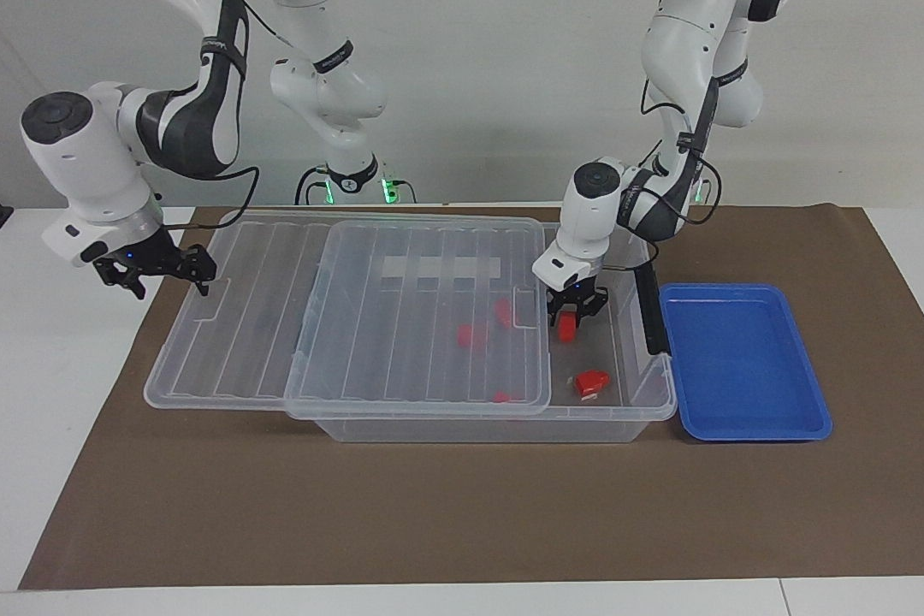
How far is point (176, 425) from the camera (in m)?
0.92
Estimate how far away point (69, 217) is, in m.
0.66
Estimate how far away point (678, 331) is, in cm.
104.6
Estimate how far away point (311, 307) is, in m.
0.86
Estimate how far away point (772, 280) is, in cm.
113.3
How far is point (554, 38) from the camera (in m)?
1.55
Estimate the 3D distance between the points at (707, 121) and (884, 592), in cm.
75.6
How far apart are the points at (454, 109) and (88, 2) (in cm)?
101.5
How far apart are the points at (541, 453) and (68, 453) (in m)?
0.79
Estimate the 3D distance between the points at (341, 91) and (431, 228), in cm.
37.1
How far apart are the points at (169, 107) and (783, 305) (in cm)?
107.9
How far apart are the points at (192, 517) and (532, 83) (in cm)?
145.6
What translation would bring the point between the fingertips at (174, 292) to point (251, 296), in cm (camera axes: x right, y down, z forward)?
12.4, 0.7, 0.3
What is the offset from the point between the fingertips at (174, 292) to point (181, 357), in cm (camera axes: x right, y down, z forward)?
5.7, 9.9, -7.0
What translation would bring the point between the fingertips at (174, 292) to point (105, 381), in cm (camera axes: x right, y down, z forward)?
-19.7, 16.0, 10.9
